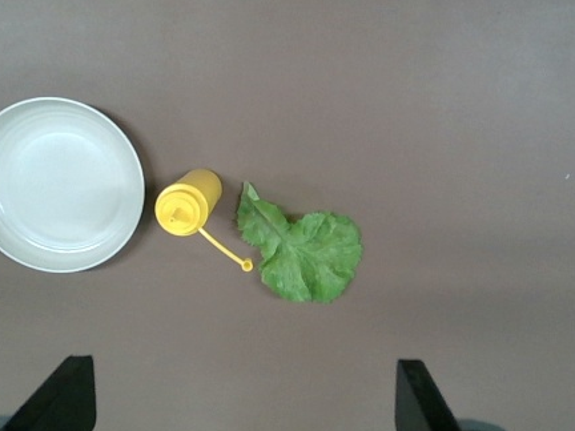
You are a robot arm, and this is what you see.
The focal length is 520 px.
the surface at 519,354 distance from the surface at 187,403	41.7 cm
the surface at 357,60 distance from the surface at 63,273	42.1 cm
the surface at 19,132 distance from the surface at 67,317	22.5 cm
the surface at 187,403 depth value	65.1 cm
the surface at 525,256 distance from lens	62.1 cm
